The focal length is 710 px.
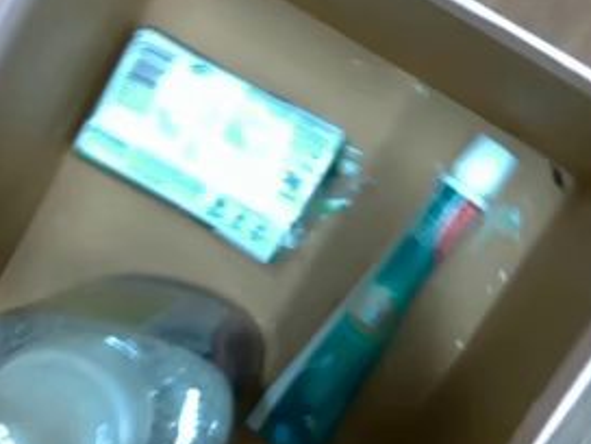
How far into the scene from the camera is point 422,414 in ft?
0.931

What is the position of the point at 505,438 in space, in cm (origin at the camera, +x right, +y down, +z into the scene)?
(5.9, 6.2, 20.0)

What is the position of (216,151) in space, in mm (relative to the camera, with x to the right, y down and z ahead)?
(-29, -25, 260)

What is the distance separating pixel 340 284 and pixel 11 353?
0.474ft

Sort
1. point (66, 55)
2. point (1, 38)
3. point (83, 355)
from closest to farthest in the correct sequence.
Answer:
point (83, 355)
point (1, 38)
point (66, 55)

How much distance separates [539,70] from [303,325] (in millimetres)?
138

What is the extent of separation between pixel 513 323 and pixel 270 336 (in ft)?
0.308

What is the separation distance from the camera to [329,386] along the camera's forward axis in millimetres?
278

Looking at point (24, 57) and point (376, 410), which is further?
point (376, 410)

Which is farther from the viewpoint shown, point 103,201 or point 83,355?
point 103,201

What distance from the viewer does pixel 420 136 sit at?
0.932 feet

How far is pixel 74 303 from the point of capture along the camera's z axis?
11.40 inches

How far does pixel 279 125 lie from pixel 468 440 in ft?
0.415

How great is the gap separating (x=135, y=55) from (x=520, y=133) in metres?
0.145

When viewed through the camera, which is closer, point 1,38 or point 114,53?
point 1,38

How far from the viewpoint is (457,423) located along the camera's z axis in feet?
0.812

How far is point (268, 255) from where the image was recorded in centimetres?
26.1

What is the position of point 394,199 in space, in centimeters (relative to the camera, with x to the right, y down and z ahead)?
(3.9, -0.9, 28.5)

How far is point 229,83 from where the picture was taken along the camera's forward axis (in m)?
0.261

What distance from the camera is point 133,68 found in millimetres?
260

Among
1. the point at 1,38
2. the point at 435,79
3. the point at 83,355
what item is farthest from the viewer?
the point at 435,79

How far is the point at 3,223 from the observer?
25.9 centimetres

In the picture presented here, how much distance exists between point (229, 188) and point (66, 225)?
7.8 cm
